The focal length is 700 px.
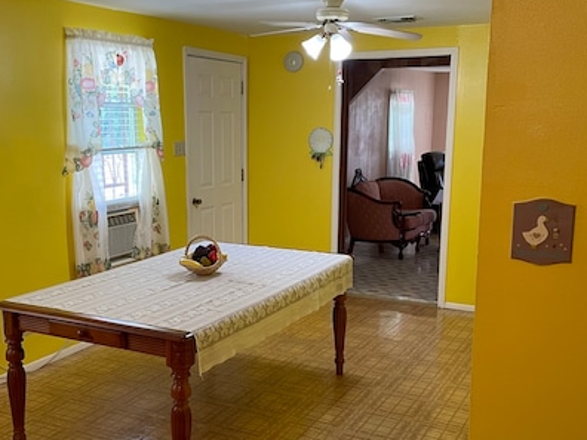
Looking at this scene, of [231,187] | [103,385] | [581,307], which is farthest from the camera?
[231,187]

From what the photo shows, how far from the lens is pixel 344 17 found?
13.1 ft

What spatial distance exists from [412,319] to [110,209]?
2411mm

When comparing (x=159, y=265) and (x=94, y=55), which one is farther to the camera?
(x=94, y=55)

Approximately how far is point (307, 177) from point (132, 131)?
6.38ft

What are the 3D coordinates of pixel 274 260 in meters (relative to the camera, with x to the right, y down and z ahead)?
(-0.10, 0.22, 3.88)

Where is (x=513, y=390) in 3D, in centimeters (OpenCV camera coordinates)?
(44, 34, 143)

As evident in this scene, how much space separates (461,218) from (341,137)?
1.23 m

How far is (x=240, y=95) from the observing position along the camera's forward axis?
629 centimetres

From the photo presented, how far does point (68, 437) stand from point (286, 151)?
364cm

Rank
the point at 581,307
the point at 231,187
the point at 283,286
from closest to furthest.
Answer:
the point at 581,307, the point at 283,286, the point at 231,187

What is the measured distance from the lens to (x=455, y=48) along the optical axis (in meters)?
5.55

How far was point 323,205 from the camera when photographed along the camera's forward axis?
20.3 feet

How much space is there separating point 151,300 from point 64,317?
396 mm

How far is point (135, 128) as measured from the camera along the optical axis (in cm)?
477

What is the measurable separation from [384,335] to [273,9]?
91.7 inches

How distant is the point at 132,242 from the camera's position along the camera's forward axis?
15.9 ft

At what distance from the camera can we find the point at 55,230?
424 centimetres

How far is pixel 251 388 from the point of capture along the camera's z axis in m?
3.91

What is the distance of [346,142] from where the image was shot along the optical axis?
618cm

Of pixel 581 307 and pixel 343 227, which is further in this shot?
pixel 343 227

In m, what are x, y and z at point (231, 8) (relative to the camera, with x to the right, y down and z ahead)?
(-0.40, -1.35, 4.54)

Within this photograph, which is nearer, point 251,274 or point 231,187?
point 251,274
